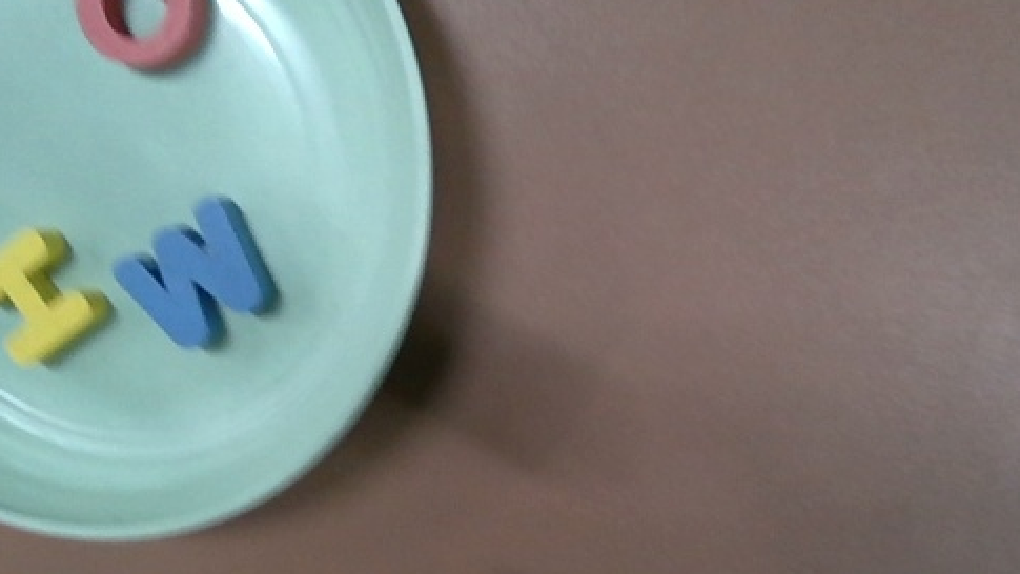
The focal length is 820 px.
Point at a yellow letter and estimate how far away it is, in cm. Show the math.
Location: (38, 293)
Edges: (0, 247), (71, 343)
Size in pixels = sqrt((71 - 0)^2 + (343 - 247)^2) = 119 px
Real size: about 3.3 cm
Distance = focal length * real size / size in pixels = 820 * 3.3 / 119 = 22.7 cm
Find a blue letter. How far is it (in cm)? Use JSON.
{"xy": [196, 270], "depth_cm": 21.8}
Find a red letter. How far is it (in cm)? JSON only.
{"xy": [141, 1], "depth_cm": 21.3}
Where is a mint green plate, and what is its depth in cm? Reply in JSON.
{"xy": [366, 91], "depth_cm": 20.8}
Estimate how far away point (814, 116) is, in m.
0.21
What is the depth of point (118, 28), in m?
0.21
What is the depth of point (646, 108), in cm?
21.1
